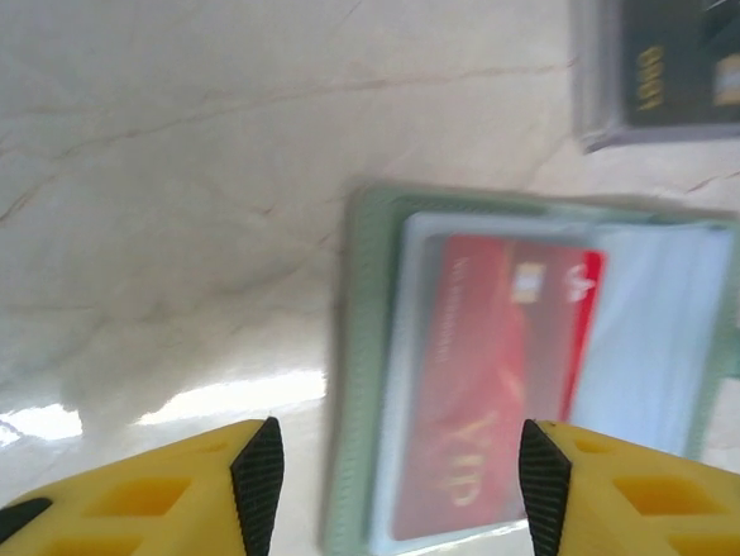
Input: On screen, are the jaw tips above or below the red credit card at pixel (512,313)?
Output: The jaw tips appear below the red credit card at pixel (512,313) in the photo.
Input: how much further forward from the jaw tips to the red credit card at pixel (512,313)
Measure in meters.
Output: 0.047 meters along the approach axis.
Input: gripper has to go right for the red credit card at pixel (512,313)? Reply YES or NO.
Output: YES
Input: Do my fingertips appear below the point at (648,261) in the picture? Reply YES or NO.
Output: YES.
